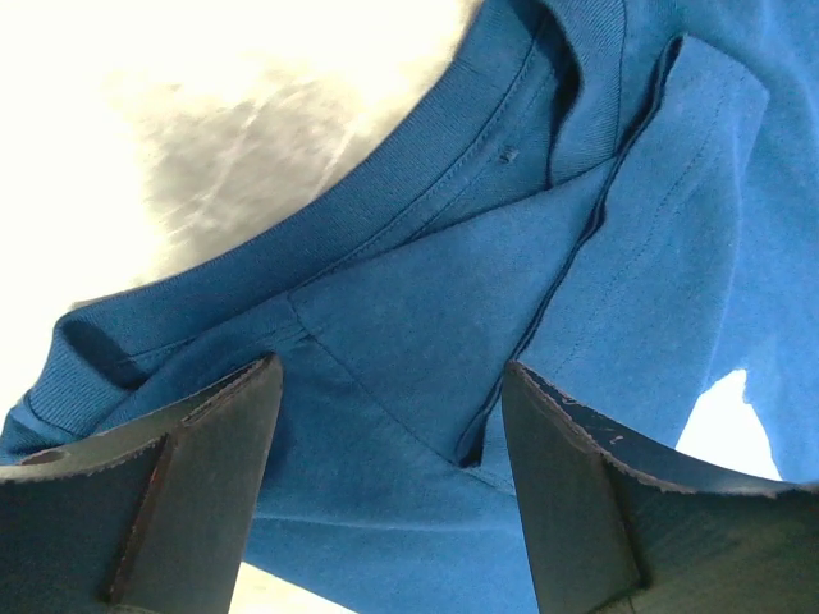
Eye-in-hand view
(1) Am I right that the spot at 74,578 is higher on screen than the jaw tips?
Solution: No.
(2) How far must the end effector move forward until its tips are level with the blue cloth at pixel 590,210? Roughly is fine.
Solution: Estimated 5 centimetres.
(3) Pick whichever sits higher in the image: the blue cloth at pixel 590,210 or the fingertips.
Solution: In the image, the blue cloth at pixel 590,210 appears higher than the fingertips.
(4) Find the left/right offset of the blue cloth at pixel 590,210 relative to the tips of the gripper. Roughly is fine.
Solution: 7 centimetres to the right or so.
